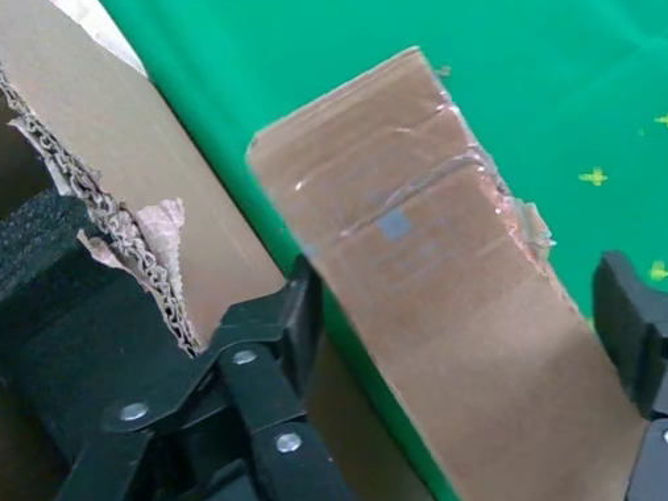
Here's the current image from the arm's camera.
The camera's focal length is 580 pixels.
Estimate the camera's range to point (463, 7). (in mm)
Maybe 368 mm.
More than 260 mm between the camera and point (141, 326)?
yep
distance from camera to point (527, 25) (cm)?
36.2 cm or so.
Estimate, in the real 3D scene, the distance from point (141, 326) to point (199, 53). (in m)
About 0.184 m.
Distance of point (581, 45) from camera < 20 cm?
nope
